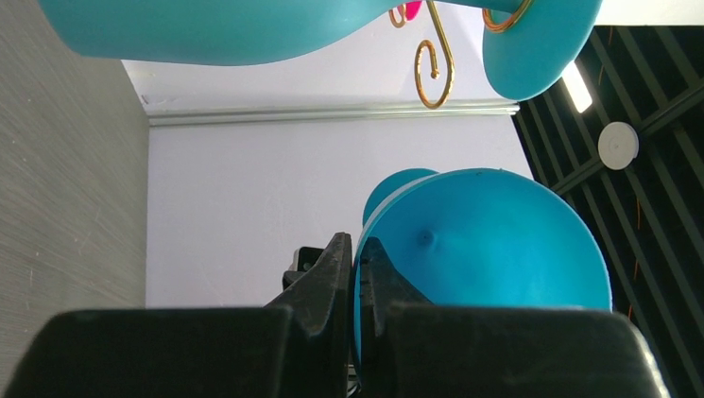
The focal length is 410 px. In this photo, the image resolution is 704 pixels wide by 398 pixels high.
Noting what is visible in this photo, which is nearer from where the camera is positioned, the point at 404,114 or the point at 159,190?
the point at 159,190

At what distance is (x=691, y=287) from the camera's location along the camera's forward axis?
1.658 metres

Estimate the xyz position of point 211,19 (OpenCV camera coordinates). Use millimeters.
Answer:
(-42, -54, 122)

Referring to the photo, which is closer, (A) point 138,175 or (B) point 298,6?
(B) point 298,6

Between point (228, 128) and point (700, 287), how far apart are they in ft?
6.451

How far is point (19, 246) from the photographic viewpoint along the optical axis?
0.370 m

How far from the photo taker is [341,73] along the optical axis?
0.887 metres

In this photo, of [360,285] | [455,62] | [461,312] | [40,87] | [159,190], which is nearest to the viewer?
[461,312]

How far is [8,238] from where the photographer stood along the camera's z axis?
35.4 centimetres

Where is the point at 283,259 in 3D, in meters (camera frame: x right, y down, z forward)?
(-0.141, 0.123, 0.838)

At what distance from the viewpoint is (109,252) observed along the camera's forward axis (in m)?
0.589

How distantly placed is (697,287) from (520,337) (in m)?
2.202

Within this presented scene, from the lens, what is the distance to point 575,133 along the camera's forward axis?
7.203 feet

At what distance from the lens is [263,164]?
3.012 ft

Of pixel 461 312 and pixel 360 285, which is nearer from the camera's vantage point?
pixel 461 312

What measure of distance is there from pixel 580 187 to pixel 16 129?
2.412 metres

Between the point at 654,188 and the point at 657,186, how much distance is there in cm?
2.3

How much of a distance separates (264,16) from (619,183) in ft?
7.516

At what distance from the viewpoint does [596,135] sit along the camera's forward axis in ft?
6.772

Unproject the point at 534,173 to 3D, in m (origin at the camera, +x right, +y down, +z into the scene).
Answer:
(1.146, -0.161, 2.531)

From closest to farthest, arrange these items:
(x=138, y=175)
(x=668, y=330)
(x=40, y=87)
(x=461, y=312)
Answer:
(x=461, y=312), (x=40, y=87), (x=138, y=175), (x=668, y=330)

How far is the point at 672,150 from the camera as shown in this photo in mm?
1764

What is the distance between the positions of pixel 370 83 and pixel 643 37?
1.639 meters
